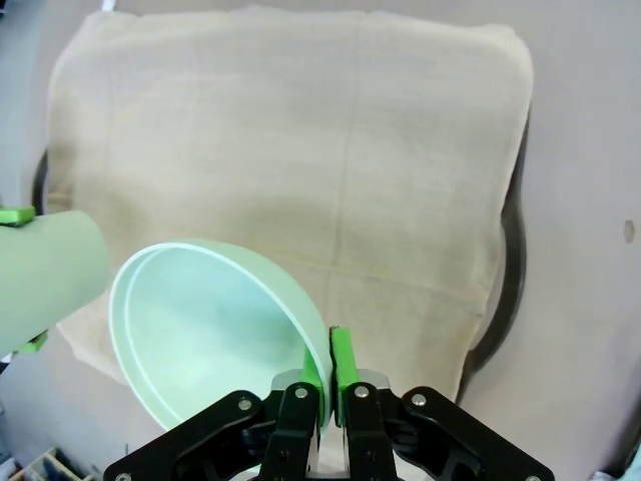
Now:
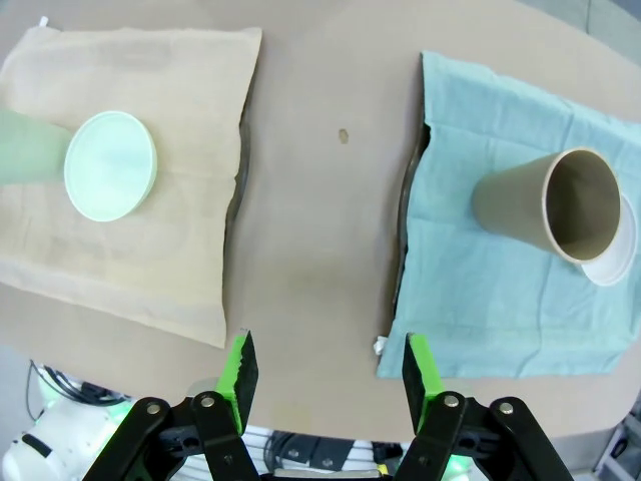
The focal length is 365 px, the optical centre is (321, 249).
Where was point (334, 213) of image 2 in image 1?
[599, 344]
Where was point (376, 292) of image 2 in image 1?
[613, 429]
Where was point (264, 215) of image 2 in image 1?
[511, 347]
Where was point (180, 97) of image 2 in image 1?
[382, 144]
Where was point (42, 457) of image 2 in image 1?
out of view
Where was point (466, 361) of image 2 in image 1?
out of view
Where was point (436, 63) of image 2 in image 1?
out of view
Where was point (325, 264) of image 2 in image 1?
[571, 404]
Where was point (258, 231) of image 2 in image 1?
[498, 368]
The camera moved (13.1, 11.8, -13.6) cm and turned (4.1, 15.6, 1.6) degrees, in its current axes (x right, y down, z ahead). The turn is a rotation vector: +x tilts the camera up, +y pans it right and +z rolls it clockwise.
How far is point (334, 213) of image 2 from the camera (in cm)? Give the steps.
Same point in image 1: (599, 344)
Lens distortion: too large to triangulate
Depth by eye ≈ 38.4 cm
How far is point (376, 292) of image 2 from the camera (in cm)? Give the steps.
Same point in image 1: (613, 429)
Lens distortion: too large to triangulate
Depth by eye ≈ 39.5 cm
